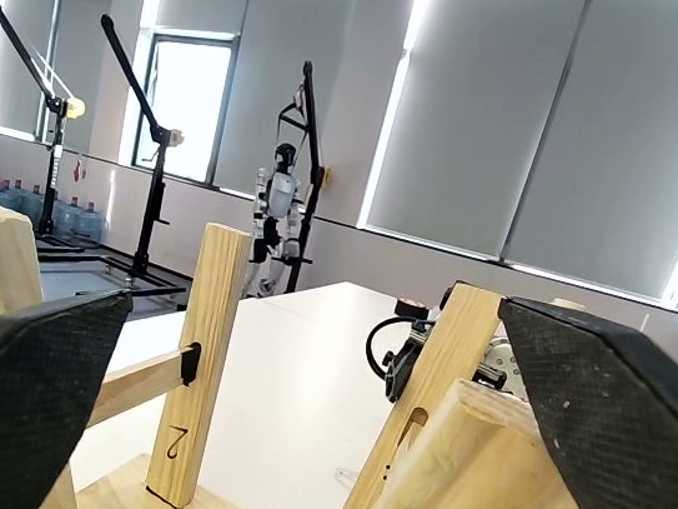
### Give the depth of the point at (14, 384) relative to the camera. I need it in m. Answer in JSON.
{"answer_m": 0.060}

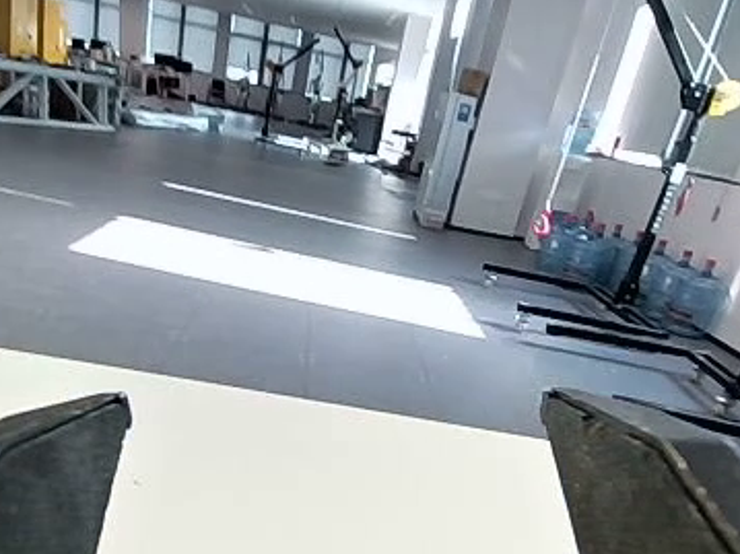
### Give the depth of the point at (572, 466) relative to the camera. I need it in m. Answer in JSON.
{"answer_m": 0.092}

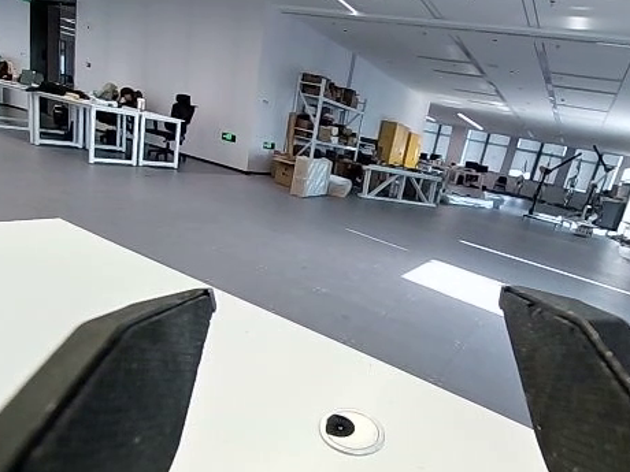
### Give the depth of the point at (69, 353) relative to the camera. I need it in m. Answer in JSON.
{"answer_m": 0.066}

